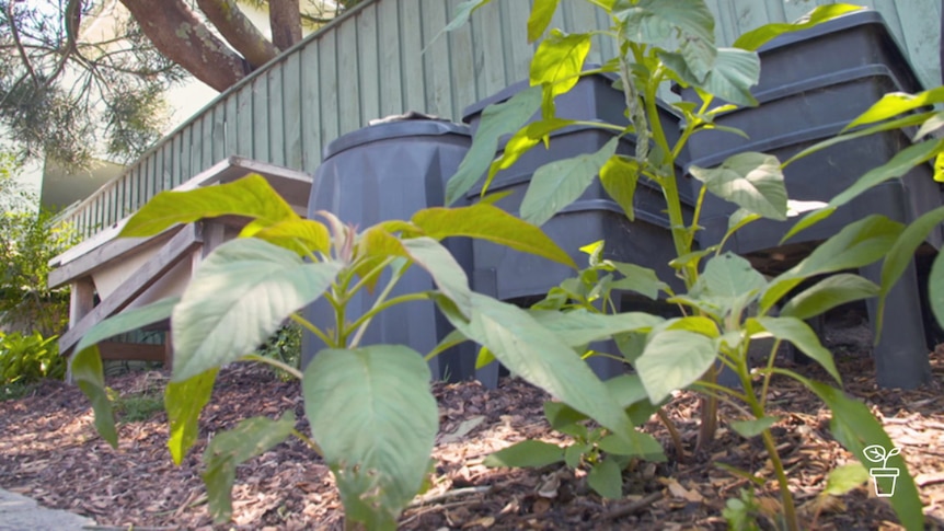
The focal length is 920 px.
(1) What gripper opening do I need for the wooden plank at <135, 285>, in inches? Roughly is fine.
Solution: 3 in.
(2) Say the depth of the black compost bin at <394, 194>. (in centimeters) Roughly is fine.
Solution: 269 cm.
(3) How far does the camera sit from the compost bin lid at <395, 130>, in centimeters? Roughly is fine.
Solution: 275 cm.
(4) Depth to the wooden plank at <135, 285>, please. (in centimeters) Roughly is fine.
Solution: 382 cm.
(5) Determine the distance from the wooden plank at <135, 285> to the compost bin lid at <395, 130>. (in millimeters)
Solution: 1659 mm.
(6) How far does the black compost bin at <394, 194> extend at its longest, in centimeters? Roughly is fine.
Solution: 76 cm.
